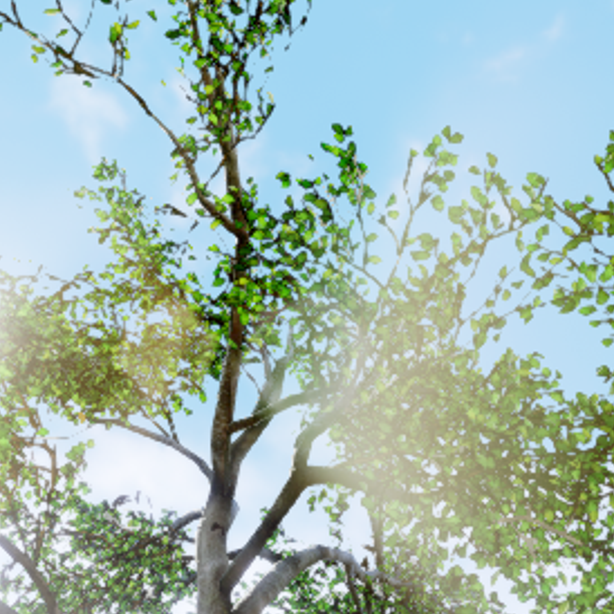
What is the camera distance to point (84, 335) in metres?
9.99

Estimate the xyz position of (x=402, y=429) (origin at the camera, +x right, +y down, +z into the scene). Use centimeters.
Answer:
(92, 124, 724)

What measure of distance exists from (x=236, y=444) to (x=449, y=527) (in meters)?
3.43

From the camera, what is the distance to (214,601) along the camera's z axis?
6.98m

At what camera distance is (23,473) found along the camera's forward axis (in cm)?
1016

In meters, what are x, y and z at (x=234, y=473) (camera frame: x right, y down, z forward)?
(-0.92, 2.09, 8.70)

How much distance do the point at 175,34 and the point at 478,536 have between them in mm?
5025

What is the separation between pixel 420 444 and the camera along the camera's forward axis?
6.84m

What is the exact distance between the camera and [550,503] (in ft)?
24.0

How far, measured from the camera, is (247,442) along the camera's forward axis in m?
9.09

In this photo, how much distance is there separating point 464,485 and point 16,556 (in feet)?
15.2

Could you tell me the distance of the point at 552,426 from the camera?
6134mm

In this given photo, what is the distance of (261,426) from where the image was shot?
9301mm

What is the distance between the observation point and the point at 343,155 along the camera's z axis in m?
7.00

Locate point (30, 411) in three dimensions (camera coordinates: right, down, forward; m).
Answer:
(-2.70, 1.03, 6.67)
